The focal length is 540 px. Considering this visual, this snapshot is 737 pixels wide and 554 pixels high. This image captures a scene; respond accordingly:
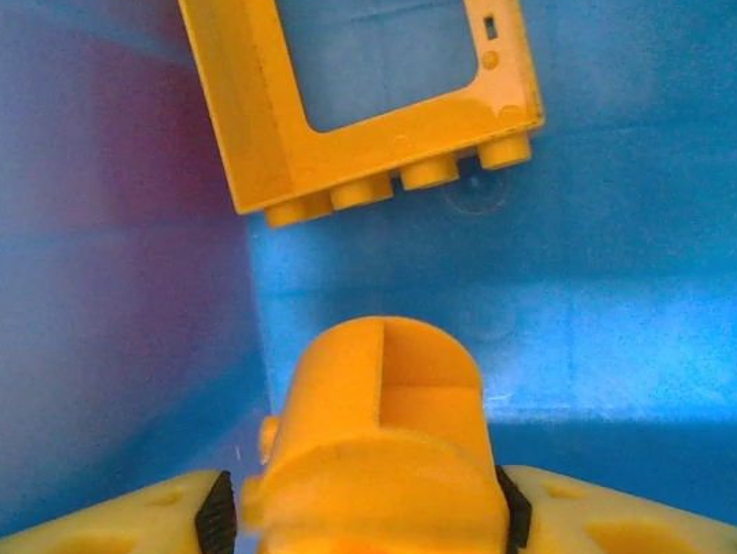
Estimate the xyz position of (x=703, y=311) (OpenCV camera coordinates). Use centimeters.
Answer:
(7.9, 0.8, 12.6)

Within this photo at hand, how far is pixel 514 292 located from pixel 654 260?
33 mm

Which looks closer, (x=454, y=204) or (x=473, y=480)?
(x=473, y=480)

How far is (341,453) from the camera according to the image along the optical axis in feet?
0.245

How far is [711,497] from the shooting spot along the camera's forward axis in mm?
133

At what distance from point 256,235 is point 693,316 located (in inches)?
4.43

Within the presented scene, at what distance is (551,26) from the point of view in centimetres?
12.4

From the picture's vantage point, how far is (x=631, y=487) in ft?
0.450

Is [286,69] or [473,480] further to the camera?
[286,69]

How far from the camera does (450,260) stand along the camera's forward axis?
0.138m

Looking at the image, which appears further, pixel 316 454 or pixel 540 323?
pixel 540 323

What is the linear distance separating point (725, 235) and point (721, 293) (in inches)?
0.53

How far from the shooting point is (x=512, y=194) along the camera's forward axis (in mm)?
131

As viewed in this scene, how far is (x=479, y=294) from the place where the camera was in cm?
13.8

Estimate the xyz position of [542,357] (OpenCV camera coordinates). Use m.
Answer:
(0.044, 0.021, 0.136)

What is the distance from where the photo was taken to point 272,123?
0.135m

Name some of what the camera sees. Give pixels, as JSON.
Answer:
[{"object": "orange round ring", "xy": [379, 412]}]

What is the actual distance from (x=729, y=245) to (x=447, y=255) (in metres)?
0.064
